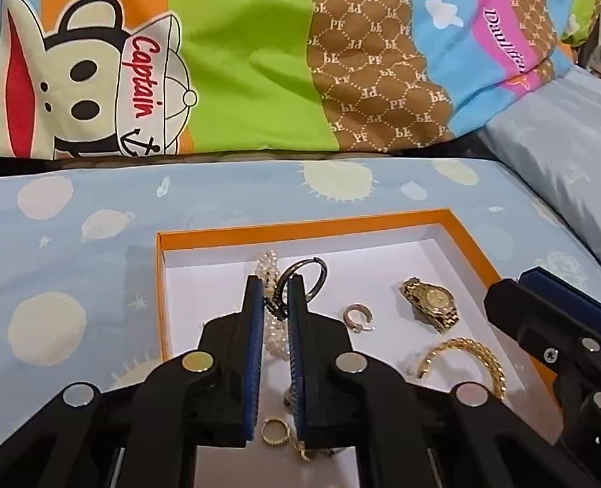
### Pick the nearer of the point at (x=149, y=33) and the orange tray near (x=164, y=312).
orange tray near (x=164, y=312)

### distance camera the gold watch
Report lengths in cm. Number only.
23.6

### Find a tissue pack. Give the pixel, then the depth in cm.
Tissue pack not visible

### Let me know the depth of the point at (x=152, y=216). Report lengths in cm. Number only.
25.9

